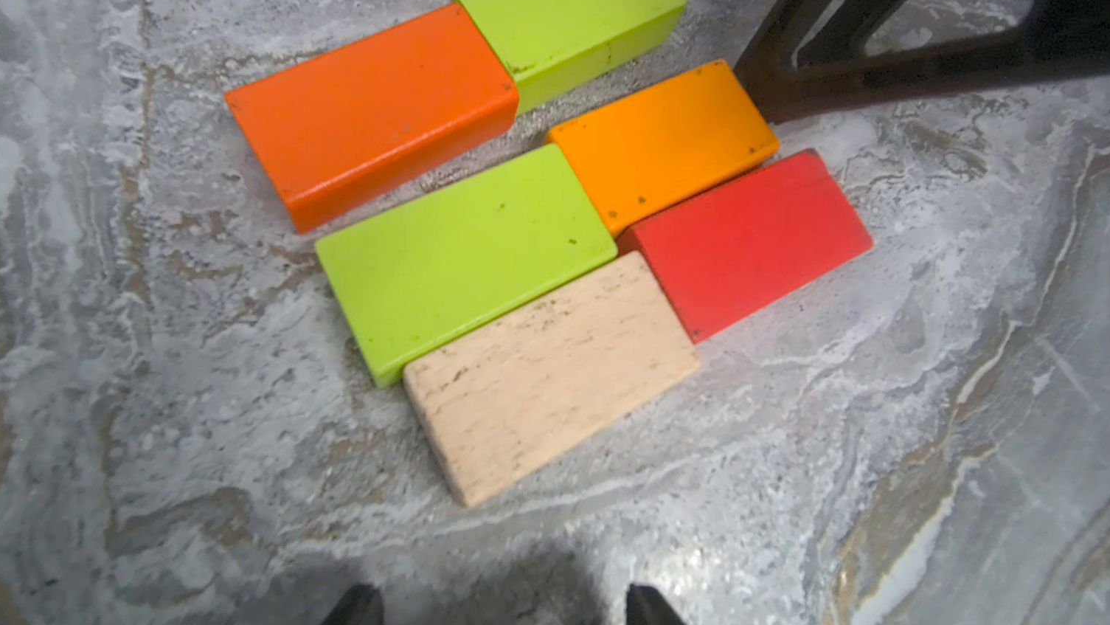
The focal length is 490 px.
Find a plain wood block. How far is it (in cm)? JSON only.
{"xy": [583, 355], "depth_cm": 10.1}
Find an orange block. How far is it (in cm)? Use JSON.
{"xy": [386, 106], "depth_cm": 10.7}
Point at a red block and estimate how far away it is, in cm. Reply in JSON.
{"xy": [774, 229], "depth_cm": 11.5}
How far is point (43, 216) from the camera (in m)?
0.100
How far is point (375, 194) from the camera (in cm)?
11.3
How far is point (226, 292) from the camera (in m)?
0.103
